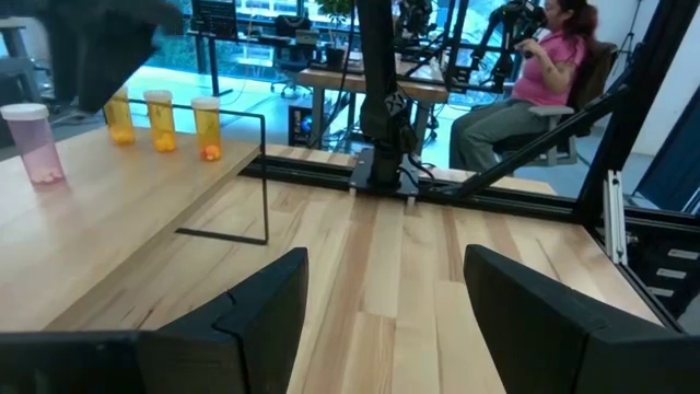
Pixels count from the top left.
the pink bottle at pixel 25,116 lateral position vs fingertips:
Left 25.6 cm
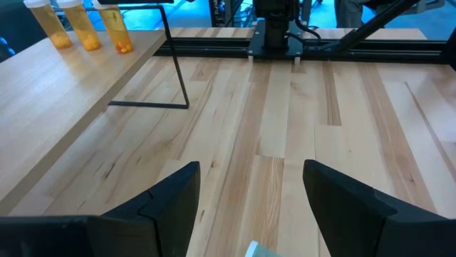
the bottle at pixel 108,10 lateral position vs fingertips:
Left 15.4 cm
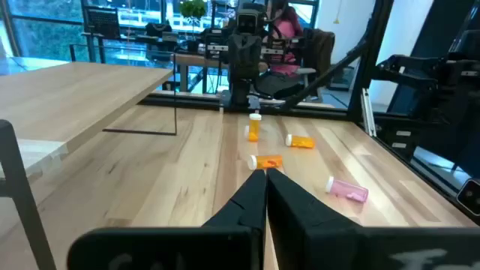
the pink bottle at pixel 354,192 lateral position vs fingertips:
Right 17.3 cm
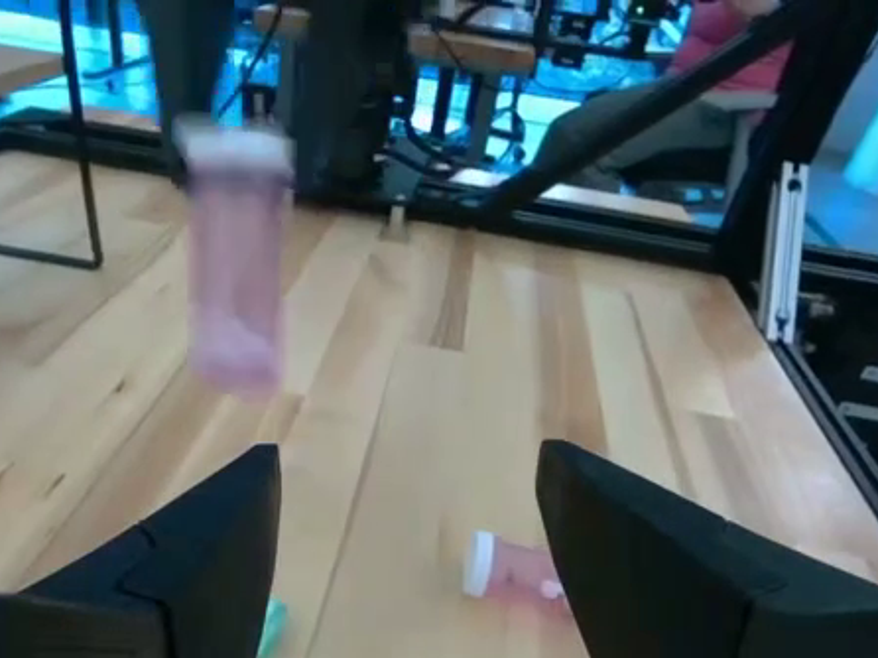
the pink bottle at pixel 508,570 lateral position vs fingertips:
Right 5.9 cm
